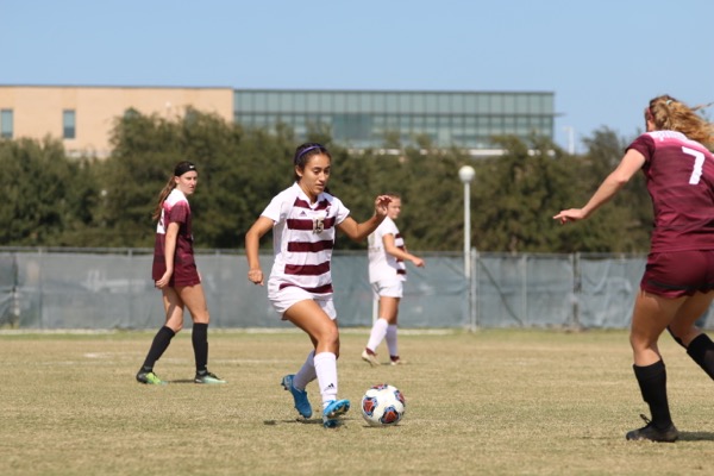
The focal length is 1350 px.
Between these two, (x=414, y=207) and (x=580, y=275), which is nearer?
(x=580, y=275)

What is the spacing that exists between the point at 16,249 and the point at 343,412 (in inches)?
944

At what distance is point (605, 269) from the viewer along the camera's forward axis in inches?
1378

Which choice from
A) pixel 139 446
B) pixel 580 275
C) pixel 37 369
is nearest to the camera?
pixel 139 446

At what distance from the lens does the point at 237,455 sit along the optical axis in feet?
25.0

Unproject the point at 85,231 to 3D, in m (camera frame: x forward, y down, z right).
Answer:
(52.38, -0.25, -10.55)

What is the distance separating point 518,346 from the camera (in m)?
24.8

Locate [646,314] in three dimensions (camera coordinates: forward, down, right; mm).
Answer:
(8250, 469, 1770)

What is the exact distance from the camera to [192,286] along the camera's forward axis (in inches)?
545

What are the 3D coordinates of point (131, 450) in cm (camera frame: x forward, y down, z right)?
(782, 123, -131)

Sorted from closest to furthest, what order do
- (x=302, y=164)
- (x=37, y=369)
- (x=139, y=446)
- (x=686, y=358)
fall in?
(x=139, y=446) → (x=302, y=164) → (x=37, y=369) → (x=686, y=358)

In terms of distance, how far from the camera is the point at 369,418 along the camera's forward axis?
30.5 feet

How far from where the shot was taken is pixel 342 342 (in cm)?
2628

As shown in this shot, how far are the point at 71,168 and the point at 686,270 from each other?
5112 centimetres

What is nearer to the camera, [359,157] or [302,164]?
[302,164]

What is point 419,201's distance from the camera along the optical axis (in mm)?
57906

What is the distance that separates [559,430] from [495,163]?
41.6 metres

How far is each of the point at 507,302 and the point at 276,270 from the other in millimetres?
24861

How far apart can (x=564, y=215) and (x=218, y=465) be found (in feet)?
8.74

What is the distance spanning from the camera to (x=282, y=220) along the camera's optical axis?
948cm

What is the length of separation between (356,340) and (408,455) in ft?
62.9

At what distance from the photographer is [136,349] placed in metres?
22.0
